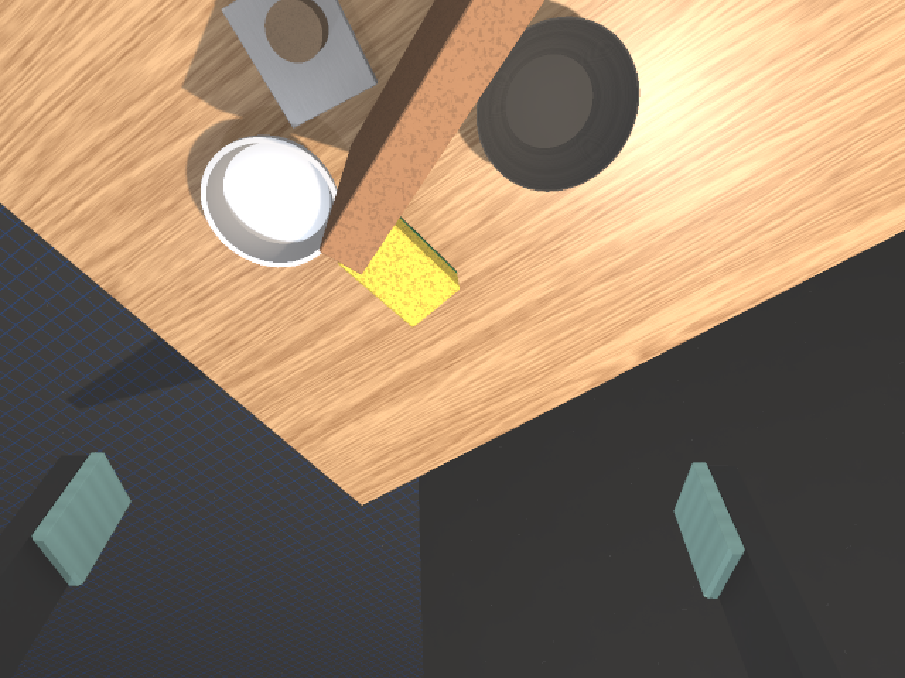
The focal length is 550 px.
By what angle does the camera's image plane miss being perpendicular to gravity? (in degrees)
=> 34
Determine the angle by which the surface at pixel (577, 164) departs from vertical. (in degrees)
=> 40
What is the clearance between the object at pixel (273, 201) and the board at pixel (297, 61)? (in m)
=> 0.009
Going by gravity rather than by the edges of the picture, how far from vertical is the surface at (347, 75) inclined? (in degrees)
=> 90
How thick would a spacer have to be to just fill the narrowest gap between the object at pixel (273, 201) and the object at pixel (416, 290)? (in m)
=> 0.015
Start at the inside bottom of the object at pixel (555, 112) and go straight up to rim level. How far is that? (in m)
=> 0.029
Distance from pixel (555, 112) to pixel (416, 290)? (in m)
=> 0.181
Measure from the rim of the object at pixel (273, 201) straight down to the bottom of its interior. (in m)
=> 0.025
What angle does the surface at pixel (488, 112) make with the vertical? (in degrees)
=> 40
